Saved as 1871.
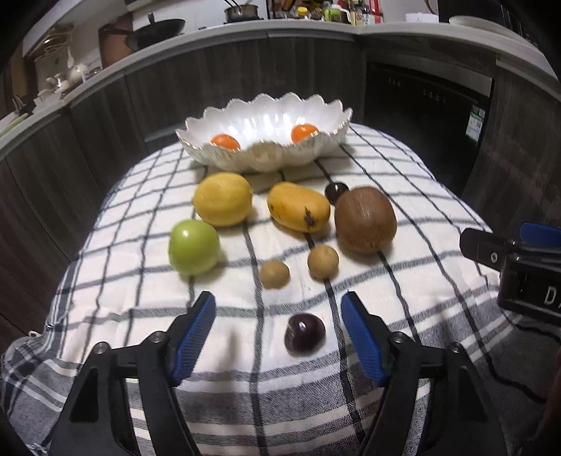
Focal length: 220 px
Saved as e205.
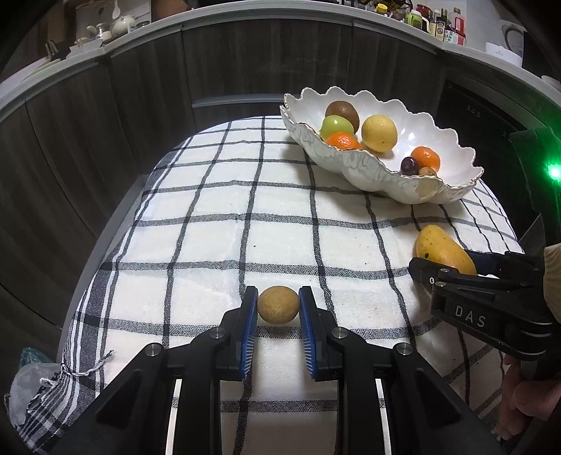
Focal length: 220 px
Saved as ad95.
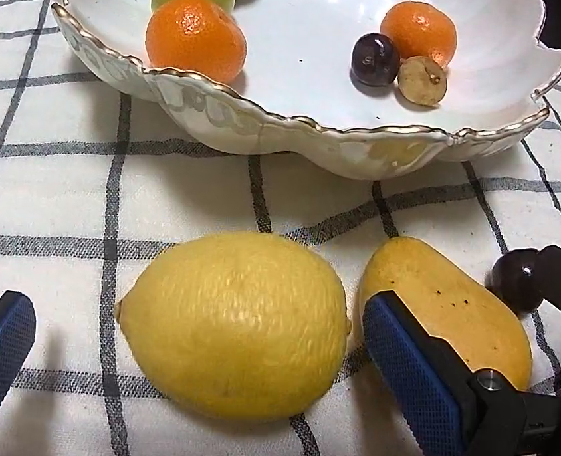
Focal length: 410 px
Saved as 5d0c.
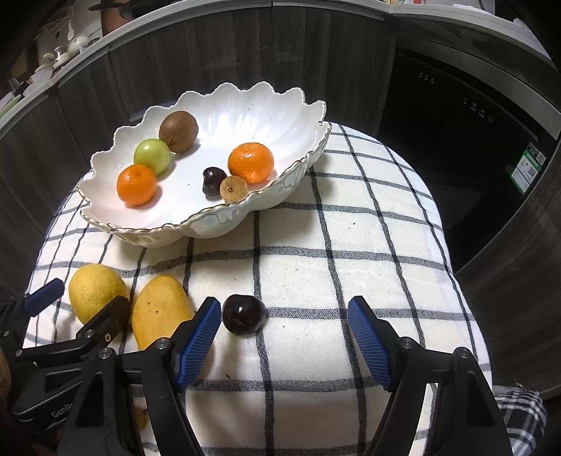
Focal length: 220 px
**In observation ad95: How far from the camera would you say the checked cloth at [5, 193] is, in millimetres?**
About 147 millimetres

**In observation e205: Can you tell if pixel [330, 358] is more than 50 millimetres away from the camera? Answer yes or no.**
Yes

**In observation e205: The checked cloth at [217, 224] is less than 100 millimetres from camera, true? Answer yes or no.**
No

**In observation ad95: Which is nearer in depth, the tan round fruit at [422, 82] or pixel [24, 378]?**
Pixel [24, 378]

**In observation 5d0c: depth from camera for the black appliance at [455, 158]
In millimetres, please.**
About 358 millimetres

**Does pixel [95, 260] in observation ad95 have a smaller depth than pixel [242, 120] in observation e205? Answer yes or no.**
Yes

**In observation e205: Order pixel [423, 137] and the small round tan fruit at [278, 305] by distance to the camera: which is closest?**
The small round tan fruit at [278, 305]

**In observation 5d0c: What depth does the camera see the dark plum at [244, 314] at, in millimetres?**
About 130 millimetres

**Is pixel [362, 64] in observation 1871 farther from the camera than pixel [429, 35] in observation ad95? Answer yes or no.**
Yes

